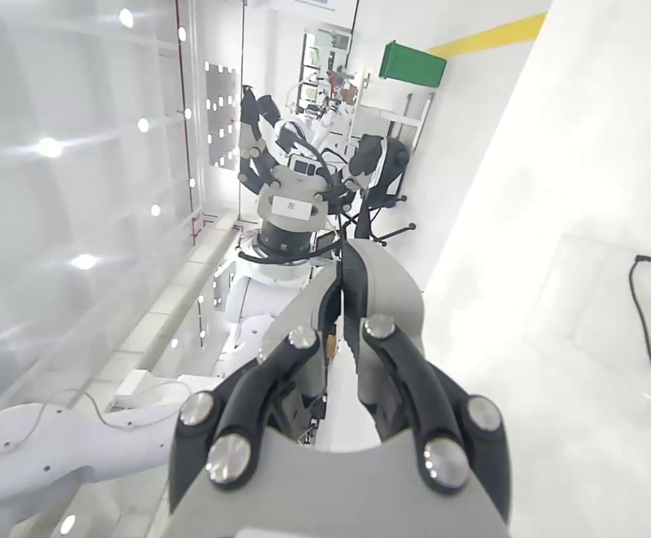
I'd like the distance from the camera to pixel 136,340. (Unit: centimeters) No need to be exact. Digits only.
552

please estimate depth for pixel 524,26
(Unit: centimeters) No need to be exact. Digits only.
131

How far away from the viewer does pixel 444,207 sit? (Unit: centimeters) No need to be exact. Digits only.
185

Which is nearer in depth, pixel 473,153 or pixel 18,308?
pixel 473,153

What's the straight distance from pixel 144,347 over to pixel 18,308? (Unit: centimeters) No need to be exact. Digits only.
195

Can you tell if pixel 169,111 is more than 1000 centimetres away from the camera? (Y/N)
N

